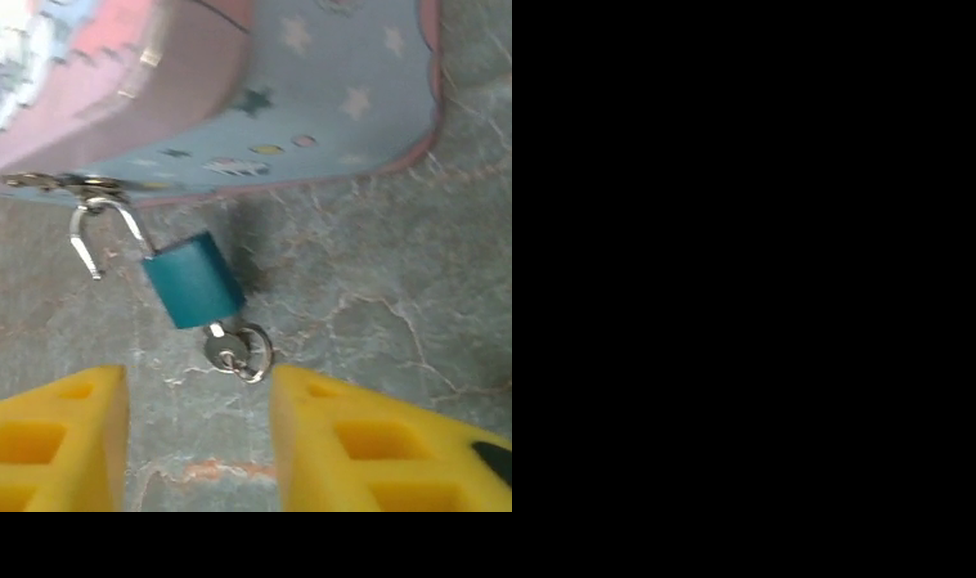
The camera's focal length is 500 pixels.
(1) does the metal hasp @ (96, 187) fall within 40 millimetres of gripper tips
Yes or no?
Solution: no
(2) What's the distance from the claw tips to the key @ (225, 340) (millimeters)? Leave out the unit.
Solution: 56
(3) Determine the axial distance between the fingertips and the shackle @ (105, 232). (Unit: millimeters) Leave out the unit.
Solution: 139
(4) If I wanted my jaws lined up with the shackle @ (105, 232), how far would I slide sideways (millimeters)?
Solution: left: 44
